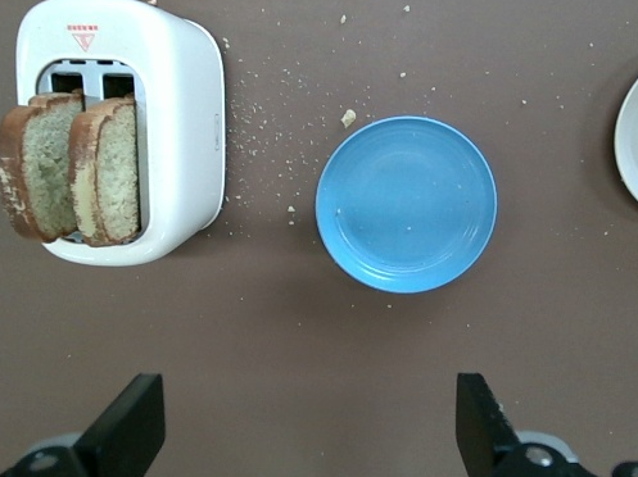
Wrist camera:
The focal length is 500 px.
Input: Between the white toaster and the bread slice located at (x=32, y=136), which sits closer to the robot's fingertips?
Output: the bread slice
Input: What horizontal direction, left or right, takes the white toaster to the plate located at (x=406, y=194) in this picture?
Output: right
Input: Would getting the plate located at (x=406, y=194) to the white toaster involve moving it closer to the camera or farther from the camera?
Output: closer
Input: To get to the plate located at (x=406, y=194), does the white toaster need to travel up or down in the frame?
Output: down
